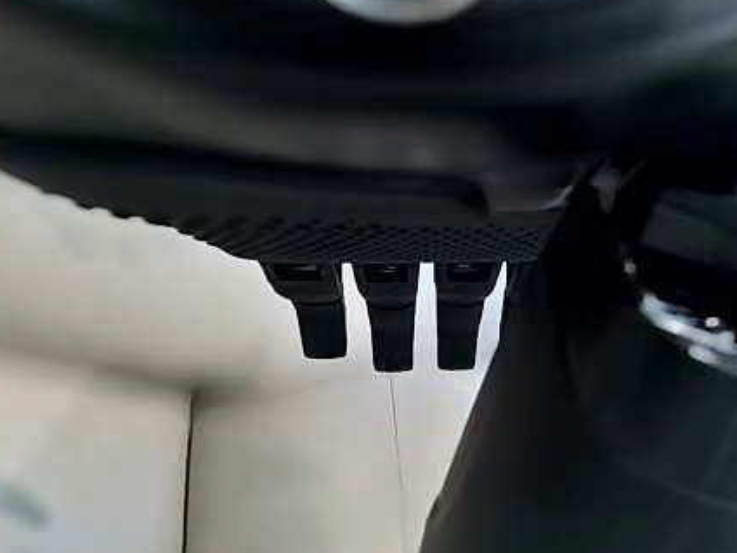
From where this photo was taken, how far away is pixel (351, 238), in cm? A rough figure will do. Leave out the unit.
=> 10
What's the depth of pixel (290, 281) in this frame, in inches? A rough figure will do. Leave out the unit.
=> 5
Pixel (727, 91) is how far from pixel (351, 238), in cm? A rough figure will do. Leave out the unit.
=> 6
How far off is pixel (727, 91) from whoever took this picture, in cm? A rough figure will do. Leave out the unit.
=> 5
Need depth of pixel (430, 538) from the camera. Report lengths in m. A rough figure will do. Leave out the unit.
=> 0.09
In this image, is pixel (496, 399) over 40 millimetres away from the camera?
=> Yep.
